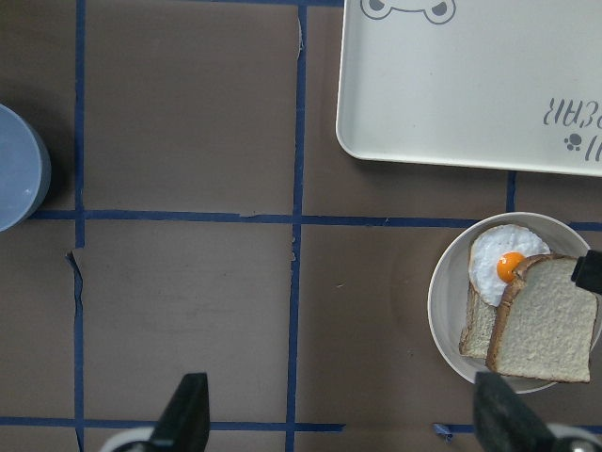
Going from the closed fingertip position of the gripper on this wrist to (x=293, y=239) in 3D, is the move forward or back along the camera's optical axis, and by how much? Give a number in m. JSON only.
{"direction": "forward", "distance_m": 0.326}

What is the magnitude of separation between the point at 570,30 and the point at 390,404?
0.46m

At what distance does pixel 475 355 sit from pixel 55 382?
46.7 cm

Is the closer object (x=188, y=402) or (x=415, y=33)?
(x=188, y=402)

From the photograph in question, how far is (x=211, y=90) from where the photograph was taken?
47.6cm

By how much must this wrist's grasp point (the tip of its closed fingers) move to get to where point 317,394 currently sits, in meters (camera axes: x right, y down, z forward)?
(0.003, 0.131, 0.335)

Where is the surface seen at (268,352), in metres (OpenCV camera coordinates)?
(-0.039, 0.141, 0.492)

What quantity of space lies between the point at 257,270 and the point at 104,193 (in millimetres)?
187

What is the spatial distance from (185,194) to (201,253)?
6.8cm

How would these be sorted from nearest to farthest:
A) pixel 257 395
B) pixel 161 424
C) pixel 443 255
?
pixel 161 424
pixel 443 255
pixel 257 395

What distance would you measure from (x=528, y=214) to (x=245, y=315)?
1.064ft

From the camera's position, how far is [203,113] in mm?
477

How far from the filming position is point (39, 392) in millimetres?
489

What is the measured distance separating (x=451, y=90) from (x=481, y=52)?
0.05 m

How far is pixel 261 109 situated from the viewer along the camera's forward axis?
0.48 meters

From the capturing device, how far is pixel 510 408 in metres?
0.12

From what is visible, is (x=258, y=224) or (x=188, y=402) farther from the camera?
(x=258, y=224)

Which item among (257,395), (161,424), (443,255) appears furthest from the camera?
(257,395)

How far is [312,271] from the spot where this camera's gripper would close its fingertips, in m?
0.33

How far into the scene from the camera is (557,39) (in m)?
0.48

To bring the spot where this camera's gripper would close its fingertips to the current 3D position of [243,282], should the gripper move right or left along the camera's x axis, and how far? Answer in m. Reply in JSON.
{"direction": "left", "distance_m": 0.080}

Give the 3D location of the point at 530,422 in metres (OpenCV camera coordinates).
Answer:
(0.059, 0.050, 0.112)

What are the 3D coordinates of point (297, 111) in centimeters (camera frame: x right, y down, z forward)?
(-0.6, -12.8, 47.9)

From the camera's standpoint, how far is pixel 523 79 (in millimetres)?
482

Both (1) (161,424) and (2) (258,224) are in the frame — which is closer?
(1) (161,424)

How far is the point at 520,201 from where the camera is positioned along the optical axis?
0.49 m

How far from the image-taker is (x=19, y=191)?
0.47 meters
